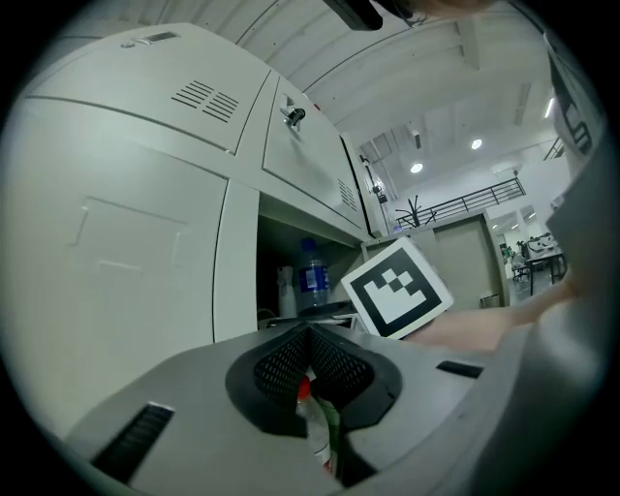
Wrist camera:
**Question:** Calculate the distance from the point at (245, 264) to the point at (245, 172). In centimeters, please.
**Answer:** 8.4

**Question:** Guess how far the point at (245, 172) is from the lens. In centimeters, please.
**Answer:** 11.8

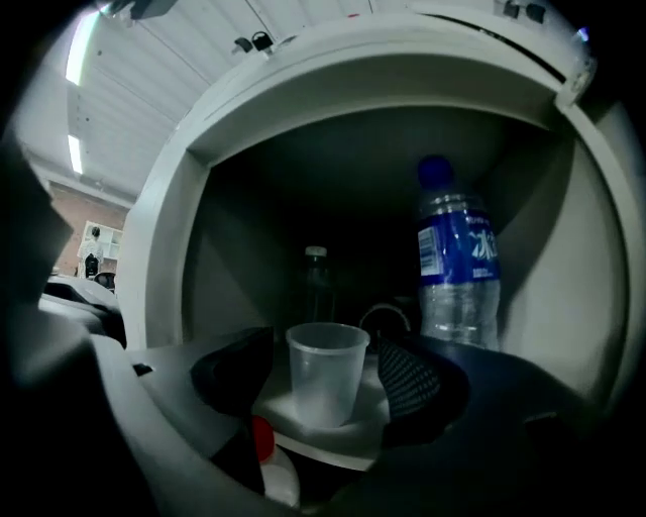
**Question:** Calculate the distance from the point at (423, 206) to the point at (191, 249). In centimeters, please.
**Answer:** 18.2

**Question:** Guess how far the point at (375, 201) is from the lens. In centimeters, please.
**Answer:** 17.8

